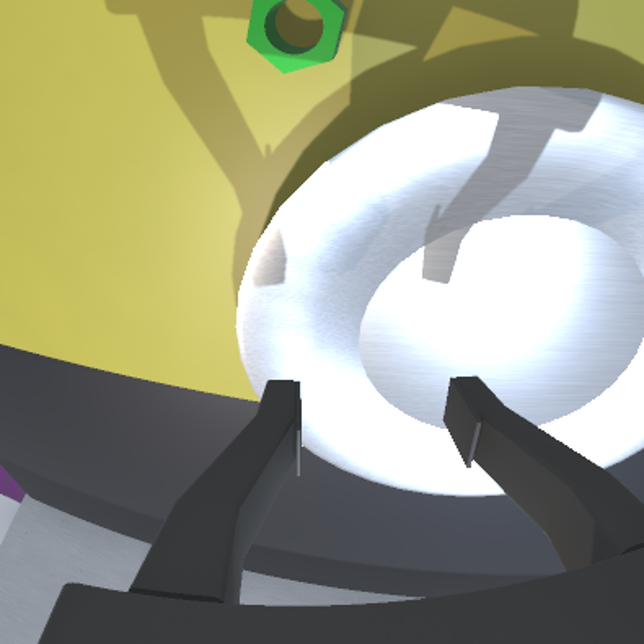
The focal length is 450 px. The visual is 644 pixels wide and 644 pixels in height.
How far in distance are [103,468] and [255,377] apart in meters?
0.28

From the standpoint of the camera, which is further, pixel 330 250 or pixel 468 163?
pixel 330 250

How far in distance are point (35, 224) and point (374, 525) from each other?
1.108 ft

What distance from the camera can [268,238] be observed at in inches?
5.95

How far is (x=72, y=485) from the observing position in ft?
1.47

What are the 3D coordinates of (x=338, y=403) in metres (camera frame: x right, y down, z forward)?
(0.008, 0.041, 0.224)

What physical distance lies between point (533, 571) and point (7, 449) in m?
0.63

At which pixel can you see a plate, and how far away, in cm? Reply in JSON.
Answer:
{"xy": [501, 282], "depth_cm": 16.7}

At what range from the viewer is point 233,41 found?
0.12 m

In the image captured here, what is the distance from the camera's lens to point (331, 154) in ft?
0.48

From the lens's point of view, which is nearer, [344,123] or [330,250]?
[344,123]

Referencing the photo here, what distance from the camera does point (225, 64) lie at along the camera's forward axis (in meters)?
0.13

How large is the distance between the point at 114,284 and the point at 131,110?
93 millimetres

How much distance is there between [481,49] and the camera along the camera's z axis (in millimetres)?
113

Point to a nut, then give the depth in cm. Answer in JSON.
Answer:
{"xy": [271, 38], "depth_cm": 11.2}

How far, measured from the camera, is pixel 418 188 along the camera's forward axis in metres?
0.14

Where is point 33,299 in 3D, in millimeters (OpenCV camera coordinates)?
(-167, -11, 225)

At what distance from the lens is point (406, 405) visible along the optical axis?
228mm
